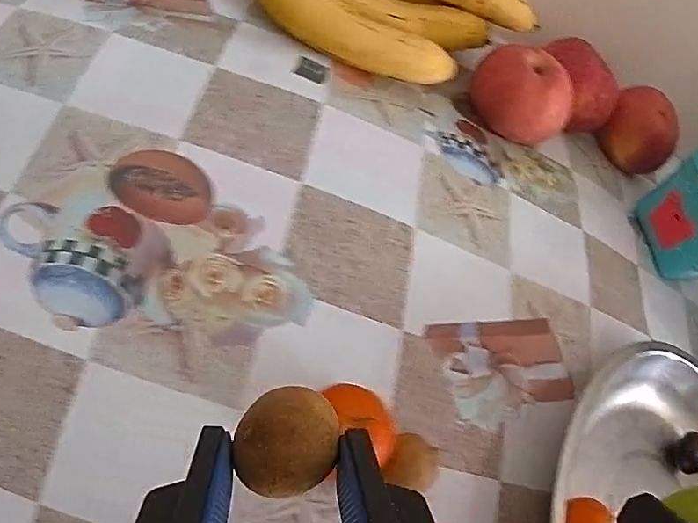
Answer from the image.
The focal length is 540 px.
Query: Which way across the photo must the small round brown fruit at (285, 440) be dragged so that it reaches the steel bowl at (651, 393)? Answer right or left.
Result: right
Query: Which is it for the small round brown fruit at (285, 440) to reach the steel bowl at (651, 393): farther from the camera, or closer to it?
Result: farther
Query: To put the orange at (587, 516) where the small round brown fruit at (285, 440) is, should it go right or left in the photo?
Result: left
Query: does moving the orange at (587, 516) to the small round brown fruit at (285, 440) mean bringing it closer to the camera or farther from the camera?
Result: closer
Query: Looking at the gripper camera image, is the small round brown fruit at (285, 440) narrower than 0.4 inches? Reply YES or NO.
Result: NO
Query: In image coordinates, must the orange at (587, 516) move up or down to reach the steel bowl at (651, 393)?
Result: up
